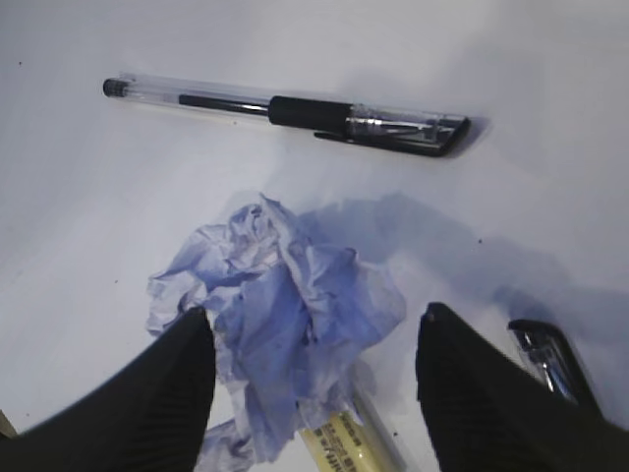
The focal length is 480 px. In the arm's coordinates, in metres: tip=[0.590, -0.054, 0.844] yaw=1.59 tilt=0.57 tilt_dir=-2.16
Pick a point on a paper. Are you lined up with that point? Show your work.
Paper: pixel (285, 304)
Going straight down, the gripper lands at: (325, 310)
Error right in the picture ~ -0.011 m
Error up in the picture ~ 0.001 m
Picture right, in the arm's axes = (cos(yaw), sin(yaw)) = (cos(1.59), sin(1.59)) = (-0.019, 1.000)
Picture up, in the arm's axes = (-sin(yaw), cos(yaw)) = (-1.000, -0.019)
Move = error right * picture right + error up * picture up = -0.011 * (-0.019, 1.000) + 0.001 * (-1.000, -0.019) = (-0.001, -0.011) m
Goal = tip + move = (0.590, -0.054) + (-0.001, -0.011) = (0.589, -0.065) m
Length of the move = sqrt((-0.001)**2 + (-0.011)**2) = 0.011 m
Lined up (within 0.02 m)? 0.011 < 0.02, so yes
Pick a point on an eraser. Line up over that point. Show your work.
Eraser: pixel (344, 442)
Going straight down, the gripper lands at: (325, 310)
Error right in the picture ~ -0.005 m (measured in the arm's xy plane; from this camera angle, the point appears right of the landing spot)
Error up in the picture ~ -0.053 m
Picture right, in the arm's axes = (cos(yaw), sin(yaw)) = (cos(1.59), sin(1.59)) = (-0.019, 1.000)
Picture up, in the arm's axes = (-sin(yaw), cos(yaw)) = (-1.000, -0.019)
Move = error right * picture right + error up * picture up = -0.005 * (-0.019, 1.000) + (-0.053) * (-1.000, -0.019) = (0.053, -0.004) m
Goal = tip + move = (0.590, -0.054) + (0.053, -0.004) = (0.643, -0.058) m
Length of the move = sqrt(0.053**2 + (-0.004)**2) = 0.053 m
Lined up before moving (within 0.02 m)? 0.053 >= 0.02, so no
